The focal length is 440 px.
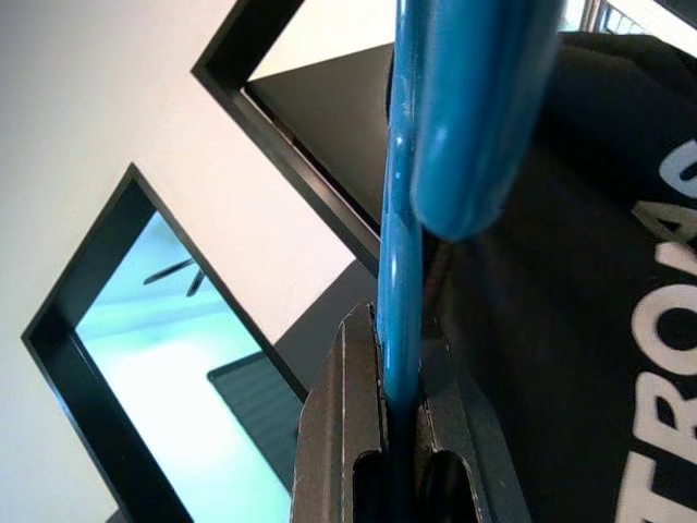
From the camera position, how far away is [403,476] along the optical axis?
7.2cm

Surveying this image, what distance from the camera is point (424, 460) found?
68 mm

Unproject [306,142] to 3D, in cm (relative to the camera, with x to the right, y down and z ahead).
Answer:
(-8.8, -24.0, 94.5)

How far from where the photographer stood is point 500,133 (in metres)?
0.042

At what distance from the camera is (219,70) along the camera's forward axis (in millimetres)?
944

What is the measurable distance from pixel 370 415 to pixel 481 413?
18 millimetres

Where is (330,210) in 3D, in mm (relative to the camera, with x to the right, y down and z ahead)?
(-35, -90, 915)

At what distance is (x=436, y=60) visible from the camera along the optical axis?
44mm

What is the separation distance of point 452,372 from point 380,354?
1.3 cm

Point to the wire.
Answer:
[400,271]

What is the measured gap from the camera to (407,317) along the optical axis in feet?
0.228

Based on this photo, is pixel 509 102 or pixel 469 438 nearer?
pixel 509 102

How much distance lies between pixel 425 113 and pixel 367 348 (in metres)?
0.047

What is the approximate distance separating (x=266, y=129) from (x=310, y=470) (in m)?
0.933

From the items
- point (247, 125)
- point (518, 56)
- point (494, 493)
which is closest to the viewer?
point (518, 56)

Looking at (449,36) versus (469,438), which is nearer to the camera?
(449,36)

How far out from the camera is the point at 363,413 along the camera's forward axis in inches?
2.66

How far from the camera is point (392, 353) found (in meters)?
0.073
